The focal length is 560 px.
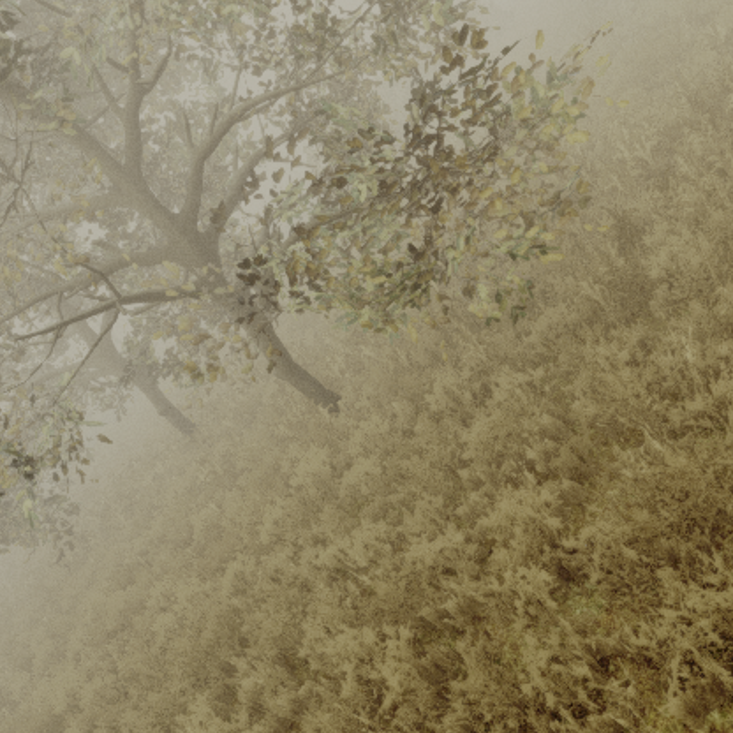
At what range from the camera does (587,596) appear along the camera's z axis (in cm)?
392

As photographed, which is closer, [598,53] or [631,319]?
[631,319]

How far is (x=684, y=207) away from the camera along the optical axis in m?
6.04

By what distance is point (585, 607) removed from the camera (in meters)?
3.88

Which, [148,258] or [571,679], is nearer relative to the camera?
[571,679]

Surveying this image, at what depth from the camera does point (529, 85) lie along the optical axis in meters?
5.06

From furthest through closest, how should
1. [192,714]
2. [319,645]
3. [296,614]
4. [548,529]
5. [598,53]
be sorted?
[598,53]
[296,614]
[192,714]
[319,645]
[548,529]

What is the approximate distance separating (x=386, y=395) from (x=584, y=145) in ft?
18.4

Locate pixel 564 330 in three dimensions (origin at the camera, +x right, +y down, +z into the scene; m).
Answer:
(2.13, -0.35, 6.13)

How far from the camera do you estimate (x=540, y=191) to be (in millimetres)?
5797

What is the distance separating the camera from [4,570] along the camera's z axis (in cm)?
2080

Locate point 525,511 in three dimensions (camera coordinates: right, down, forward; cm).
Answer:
(119, 111, 415)

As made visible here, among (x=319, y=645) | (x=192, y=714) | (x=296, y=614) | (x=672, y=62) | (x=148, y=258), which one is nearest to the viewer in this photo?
(x=319, y=645)

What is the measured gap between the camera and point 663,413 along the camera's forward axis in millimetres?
4247

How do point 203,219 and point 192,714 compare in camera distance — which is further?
point 203,219

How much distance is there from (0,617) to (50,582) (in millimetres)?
2523

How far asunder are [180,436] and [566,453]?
12.9m

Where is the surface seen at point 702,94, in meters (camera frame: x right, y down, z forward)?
(4.48, -3.58, 7.93)

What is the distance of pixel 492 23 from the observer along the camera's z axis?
91.5 ft

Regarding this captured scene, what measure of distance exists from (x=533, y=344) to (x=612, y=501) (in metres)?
2.45

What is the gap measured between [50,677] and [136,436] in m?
12.6

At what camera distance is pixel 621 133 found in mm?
8036

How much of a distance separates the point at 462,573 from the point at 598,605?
137cm
